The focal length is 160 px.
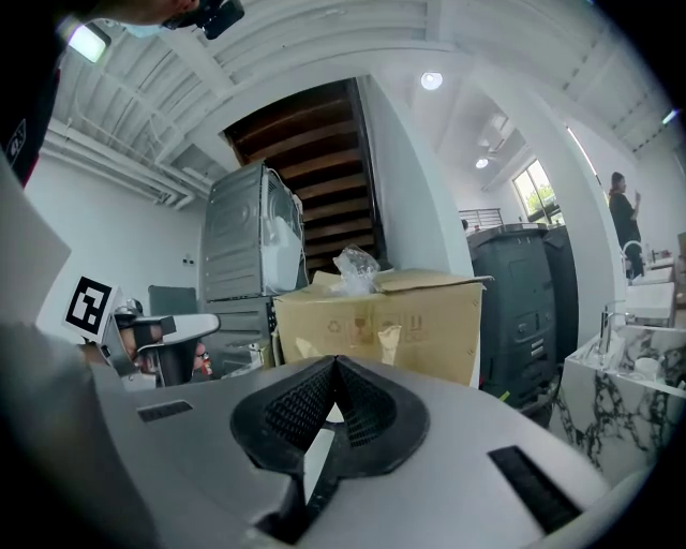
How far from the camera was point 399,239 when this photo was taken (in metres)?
1.34

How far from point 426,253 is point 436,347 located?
0.56m

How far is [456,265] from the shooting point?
1.728 ft

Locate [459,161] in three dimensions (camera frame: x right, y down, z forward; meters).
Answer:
(2.244, -2.159, 2.343)

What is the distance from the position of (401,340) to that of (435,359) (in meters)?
0.10

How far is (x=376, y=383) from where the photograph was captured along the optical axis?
2.85 inches

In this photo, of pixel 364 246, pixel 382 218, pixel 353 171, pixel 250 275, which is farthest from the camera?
pixel 364 246

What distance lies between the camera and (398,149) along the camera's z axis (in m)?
0.81

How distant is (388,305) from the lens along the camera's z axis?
328 millimetres

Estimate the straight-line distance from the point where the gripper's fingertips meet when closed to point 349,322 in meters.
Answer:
0.25

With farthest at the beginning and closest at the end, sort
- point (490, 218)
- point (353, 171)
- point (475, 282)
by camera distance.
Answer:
point (490, 218) > point (353, 171) > point (475, 282)

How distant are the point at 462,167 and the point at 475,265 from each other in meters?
3.23

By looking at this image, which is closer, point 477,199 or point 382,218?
point 382,218

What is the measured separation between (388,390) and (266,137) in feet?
6.23

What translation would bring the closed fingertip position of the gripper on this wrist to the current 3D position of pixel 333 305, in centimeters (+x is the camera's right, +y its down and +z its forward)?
(-1.3, 1.8, 25.1)

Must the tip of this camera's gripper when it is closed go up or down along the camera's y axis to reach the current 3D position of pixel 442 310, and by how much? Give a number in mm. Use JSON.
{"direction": "down", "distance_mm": 25}

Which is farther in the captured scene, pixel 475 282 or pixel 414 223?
pixel 414 223

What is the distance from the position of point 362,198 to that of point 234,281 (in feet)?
5.10

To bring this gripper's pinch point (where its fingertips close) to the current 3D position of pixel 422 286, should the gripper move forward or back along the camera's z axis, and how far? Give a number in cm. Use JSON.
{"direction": "forward", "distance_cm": 20.6}

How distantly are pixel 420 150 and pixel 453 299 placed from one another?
2.293ft

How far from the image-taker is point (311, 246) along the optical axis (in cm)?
219.4

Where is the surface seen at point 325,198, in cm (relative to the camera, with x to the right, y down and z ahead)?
(-19.4, -83.7, 171.4)

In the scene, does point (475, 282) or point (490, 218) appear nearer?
point (475, 282)

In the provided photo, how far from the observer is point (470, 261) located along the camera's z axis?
1.695 feet

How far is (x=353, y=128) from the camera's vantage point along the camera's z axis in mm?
1162

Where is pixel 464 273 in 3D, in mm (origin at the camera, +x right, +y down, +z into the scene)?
(449, 2, 514)

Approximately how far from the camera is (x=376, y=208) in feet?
5.87
